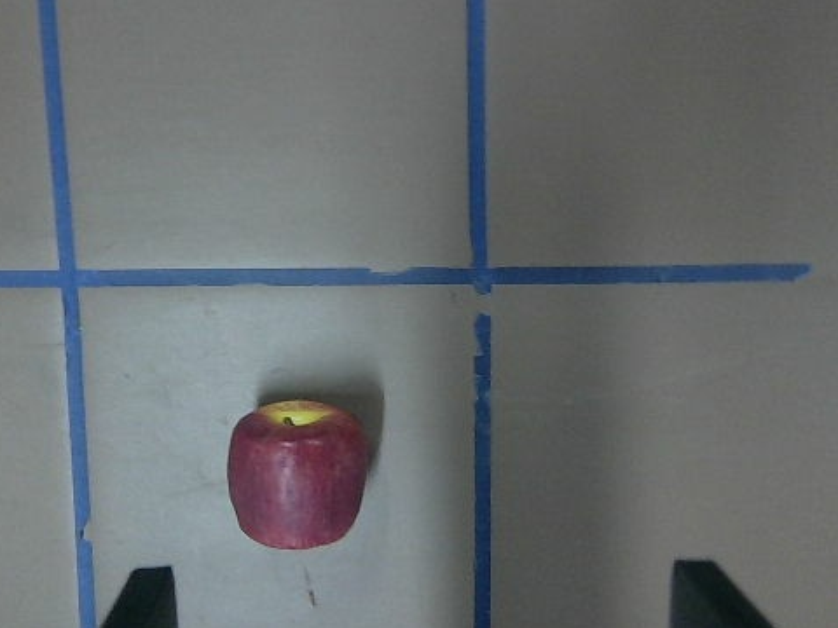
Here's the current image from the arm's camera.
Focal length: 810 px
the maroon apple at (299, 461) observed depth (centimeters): 40.8
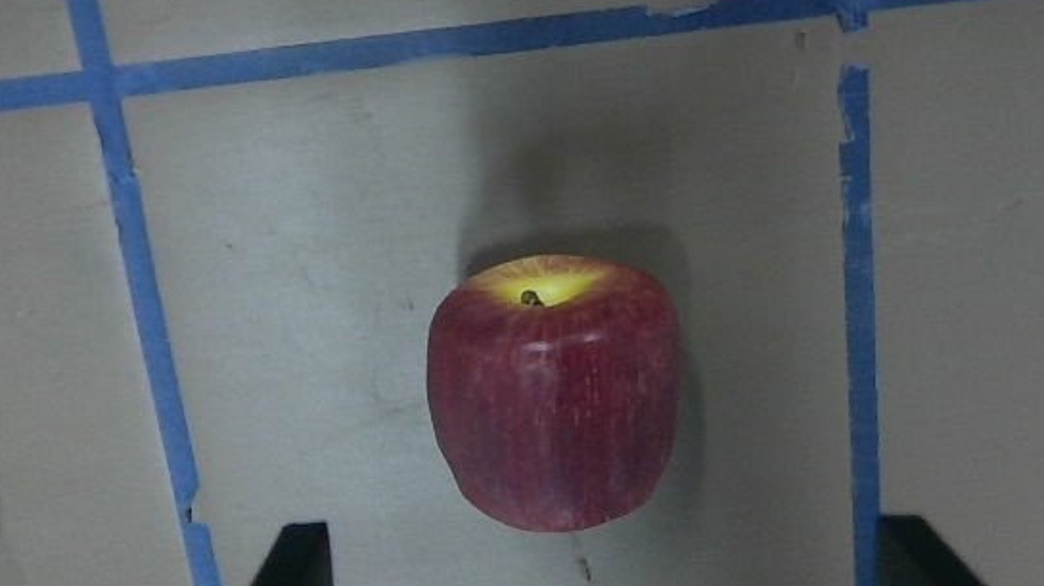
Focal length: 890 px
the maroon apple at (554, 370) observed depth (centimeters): 23.2
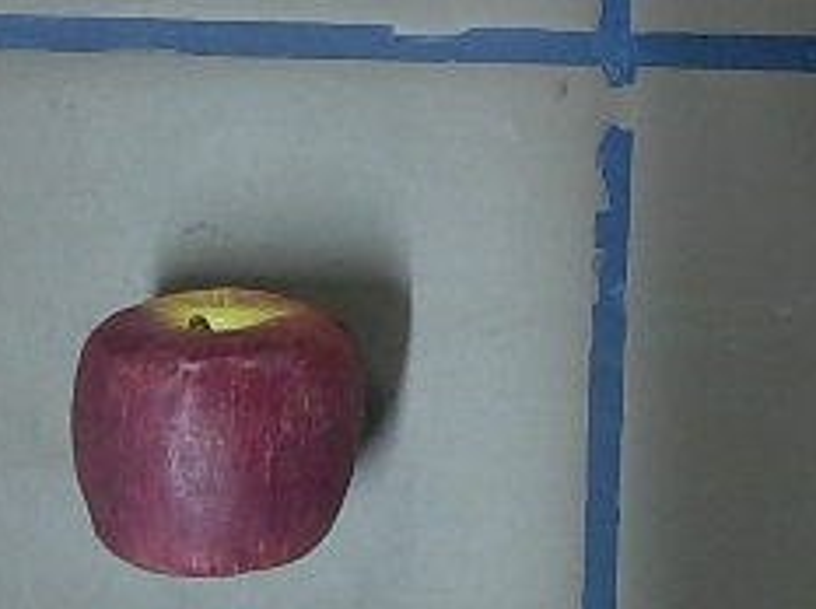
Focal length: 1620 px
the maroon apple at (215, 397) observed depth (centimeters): 40.4
